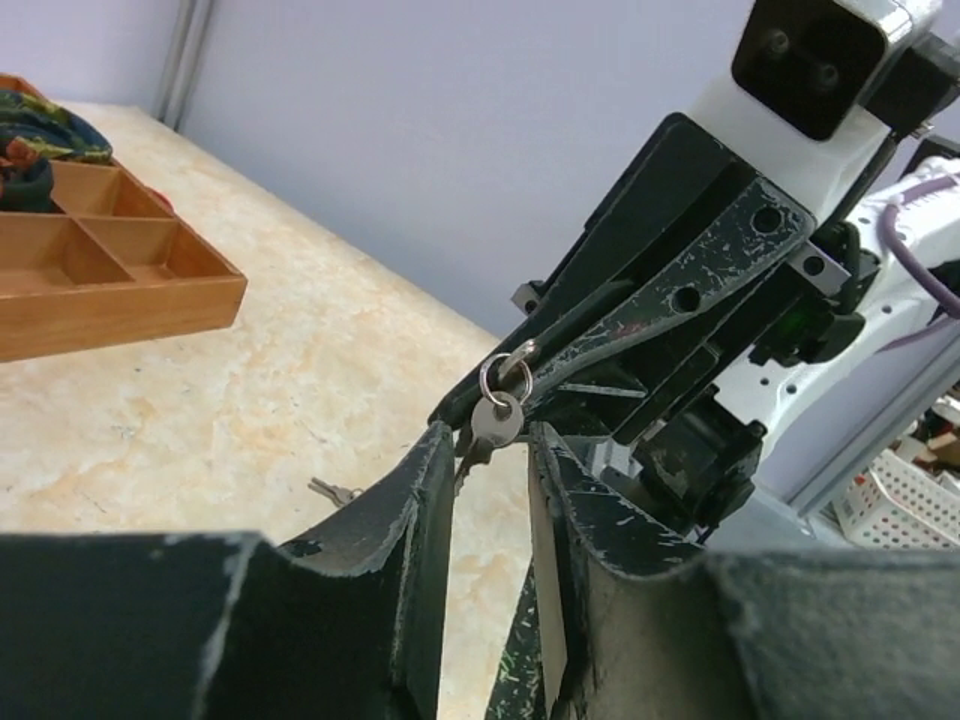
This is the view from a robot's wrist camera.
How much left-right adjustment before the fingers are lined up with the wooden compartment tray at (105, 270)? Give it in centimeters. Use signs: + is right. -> -27.1
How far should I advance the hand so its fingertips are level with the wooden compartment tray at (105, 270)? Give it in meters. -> 0.226
